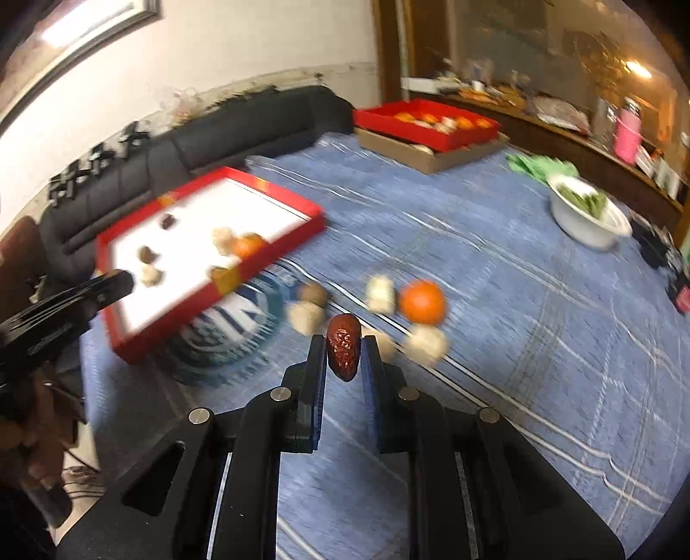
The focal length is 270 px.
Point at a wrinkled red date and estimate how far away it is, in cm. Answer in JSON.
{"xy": [343, 335], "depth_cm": 11.9}
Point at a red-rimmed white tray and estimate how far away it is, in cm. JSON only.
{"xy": [238, 201], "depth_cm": 36.6}
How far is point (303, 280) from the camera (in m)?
0.244
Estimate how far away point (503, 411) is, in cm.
13.8
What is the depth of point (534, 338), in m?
0.171
